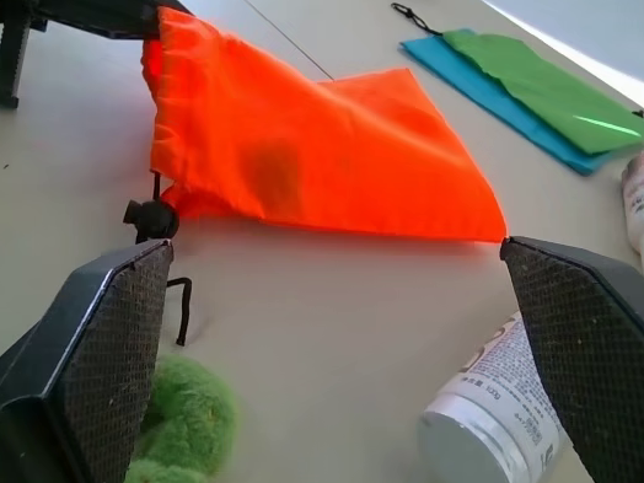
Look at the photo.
[INFO] the surface at [551, 299] range from camera: 8.7 cm.
[INFO] depth to the surface at [168, 409]: 14.2 cm.
[INFO] sensor-to-surface at [633, 316] distance: 6.9 cm.
[INFO] depth of the surface at [235, 209]: 21.3 cm.
[INFO] distance from camera to the surface at [468, 186]: 27.7 cm.
[INFO] measured depth of the surface at [371, 129]: 26.5 cm.
[INFO] the surface at [168, 409] to the surface at [508, 122] straight line: 37.8 cm.
[INFO] the surface at [508, 122] depth value: 42.4 cm.
